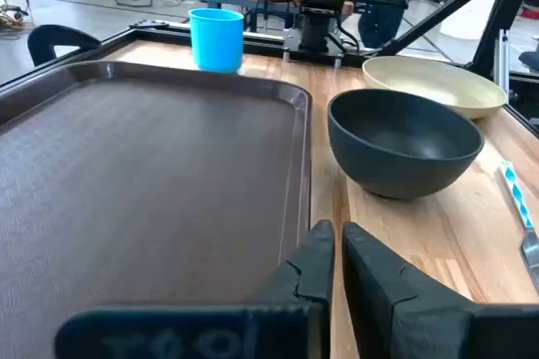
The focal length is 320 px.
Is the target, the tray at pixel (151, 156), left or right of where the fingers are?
left
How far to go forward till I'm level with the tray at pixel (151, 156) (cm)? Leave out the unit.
23.1
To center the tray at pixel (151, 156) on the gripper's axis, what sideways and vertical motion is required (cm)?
left 18.0, down 3.5
